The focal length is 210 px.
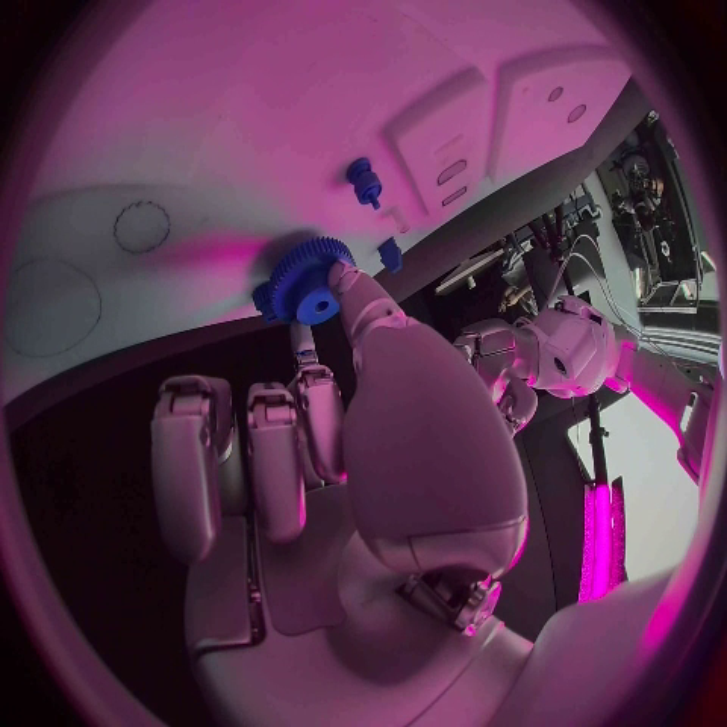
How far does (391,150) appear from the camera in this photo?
0.082 metres

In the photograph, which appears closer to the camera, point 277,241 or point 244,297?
point 277,241

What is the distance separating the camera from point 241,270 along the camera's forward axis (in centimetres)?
11.0

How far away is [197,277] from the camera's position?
88 millimetres

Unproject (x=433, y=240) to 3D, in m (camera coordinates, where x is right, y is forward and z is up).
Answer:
(0.104, 0.249, 0.135)

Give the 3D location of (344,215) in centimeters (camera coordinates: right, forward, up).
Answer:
(-0.8, 11.8, 7.6)

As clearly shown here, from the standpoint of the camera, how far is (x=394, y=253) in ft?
0.601

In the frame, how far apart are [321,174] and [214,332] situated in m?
0.162

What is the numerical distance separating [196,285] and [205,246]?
0.028 meters

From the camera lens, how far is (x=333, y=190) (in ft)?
0.306

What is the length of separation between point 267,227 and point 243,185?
30mm

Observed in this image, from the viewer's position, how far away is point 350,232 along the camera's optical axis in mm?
141

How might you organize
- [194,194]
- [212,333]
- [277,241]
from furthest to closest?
[212,333], [277,241], [194,194]

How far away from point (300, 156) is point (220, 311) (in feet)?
0.365

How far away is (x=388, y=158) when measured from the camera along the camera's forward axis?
8.6 cm

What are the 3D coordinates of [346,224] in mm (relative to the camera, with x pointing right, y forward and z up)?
(-8, 129, 77)

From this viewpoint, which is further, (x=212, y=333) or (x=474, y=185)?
(x=212, y=333)

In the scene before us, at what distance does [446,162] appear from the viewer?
9.3 cm

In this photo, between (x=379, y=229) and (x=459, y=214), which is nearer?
(x=379, y=229)

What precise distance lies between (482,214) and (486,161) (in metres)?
0.151

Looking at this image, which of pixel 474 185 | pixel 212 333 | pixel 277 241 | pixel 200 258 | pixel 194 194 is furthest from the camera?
pixel 212 333

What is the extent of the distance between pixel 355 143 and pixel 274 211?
4.6 cm

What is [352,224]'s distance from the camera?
0.133 meters
